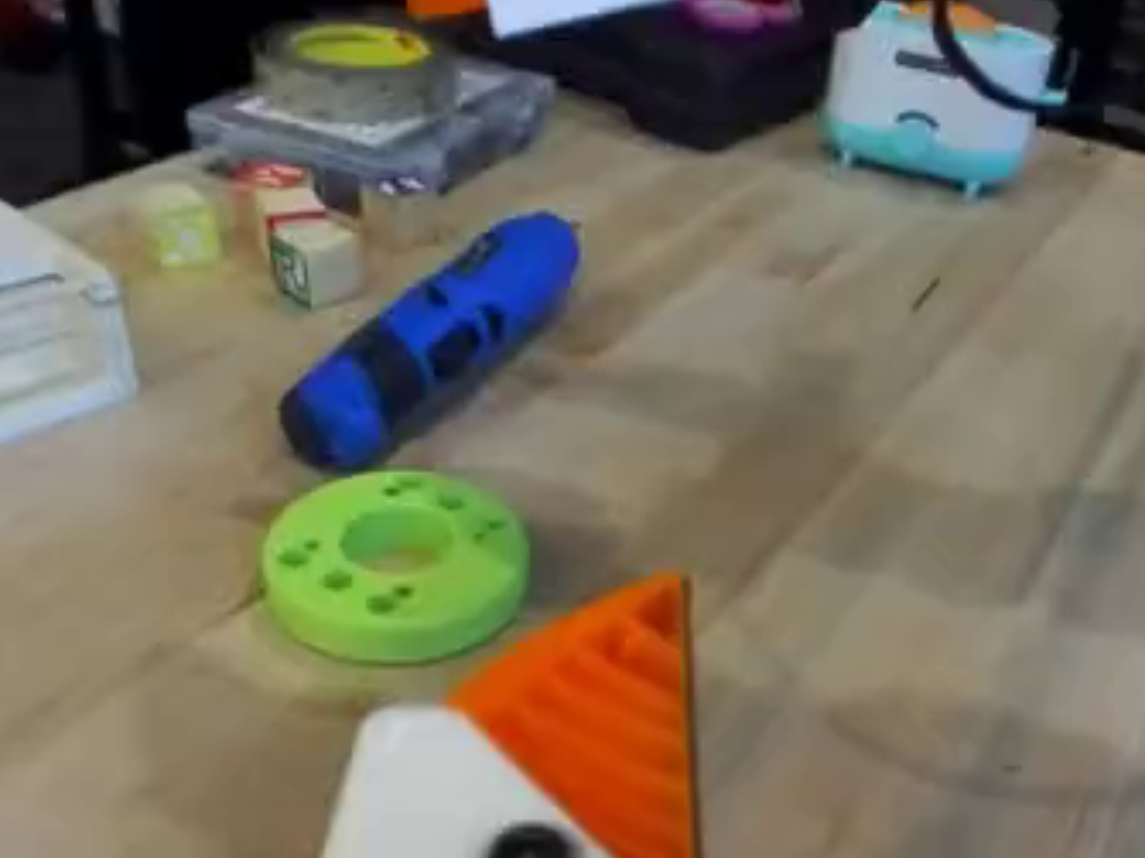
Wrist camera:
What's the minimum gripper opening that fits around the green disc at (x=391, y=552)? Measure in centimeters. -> 8.6
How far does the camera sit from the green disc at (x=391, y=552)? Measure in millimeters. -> 441
